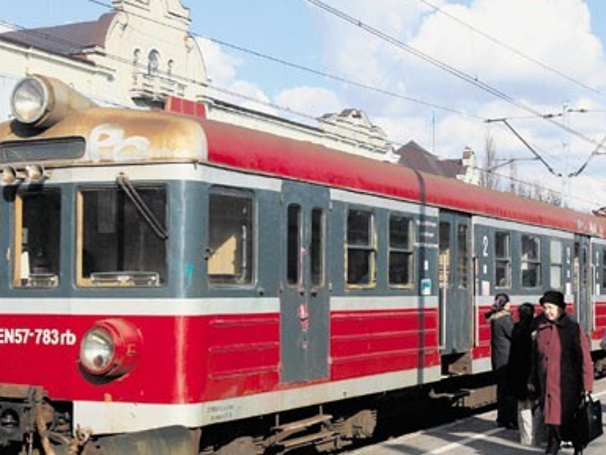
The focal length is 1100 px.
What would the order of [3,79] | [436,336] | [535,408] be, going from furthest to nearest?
[3,79], [436,336], [535,408]

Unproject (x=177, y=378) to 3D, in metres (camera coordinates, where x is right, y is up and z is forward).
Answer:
(-0.96, -1.16, 8.48)

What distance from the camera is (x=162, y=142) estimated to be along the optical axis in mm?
8793

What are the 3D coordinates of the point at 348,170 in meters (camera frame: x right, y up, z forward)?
(0.46, 0.57, 11.08)

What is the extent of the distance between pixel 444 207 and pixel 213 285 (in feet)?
17.0

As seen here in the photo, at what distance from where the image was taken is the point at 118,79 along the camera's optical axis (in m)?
43.6

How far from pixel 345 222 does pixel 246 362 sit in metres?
2.24

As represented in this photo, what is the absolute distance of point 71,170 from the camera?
9.08 metres

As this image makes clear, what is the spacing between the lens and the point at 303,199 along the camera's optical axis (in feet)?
33.5

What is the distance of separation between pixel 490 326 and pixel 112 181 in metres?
7.01

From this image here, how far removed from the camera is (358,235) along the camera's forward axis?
36.8ft

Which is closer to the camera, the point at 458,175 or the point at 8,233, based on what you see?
the point at 8,233

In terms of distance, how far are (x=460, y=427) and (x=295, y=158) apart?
4.68 metres

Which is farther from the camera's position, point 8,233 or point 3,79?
point 3,79

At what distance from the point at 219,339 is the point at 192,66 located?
1726 inches

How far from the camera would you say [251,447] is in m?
9.64

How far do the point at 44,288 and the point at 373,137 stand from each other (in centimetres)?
4707

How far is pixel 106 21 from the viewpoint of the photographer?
46648 millimetres

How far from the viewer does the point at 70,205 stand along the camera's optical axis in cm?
903

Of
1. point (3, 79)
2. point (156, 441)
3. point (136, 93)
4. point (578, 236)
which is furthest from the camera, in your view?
point (136, 93)

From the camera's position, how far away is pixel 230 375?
29.6 ft

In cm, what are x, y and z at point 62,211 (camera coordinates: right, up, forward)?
(-195, 13, 907)

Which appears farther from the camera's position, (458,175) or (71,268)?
(458,175)
